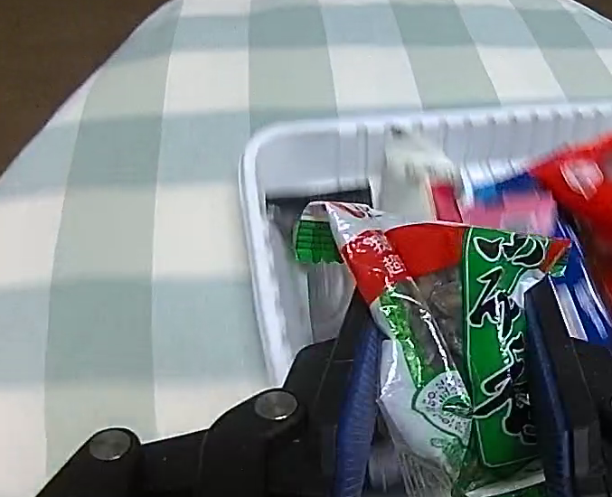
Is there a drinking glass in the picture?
No, there isn't.
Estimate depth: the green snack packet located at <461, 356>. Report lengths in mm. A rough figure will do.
101 millimeters
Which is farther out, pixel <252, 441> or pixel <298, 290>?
pixel <298, 290>
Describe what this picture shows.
A black gripper with blue pads holds a colourful wrapped snack over a white tray of other packets, on a table with a pale green and white checked surface.
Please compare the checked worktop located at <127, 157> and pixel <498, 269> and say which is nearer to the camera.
pixel <498, 269>
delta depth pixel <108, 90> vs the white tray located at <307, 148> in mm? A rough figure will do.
51 millimeters
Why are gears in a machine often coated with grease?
Grease reduces friction and wear between the gear teeth.
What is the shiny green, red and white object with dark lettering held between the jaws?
A snack packet
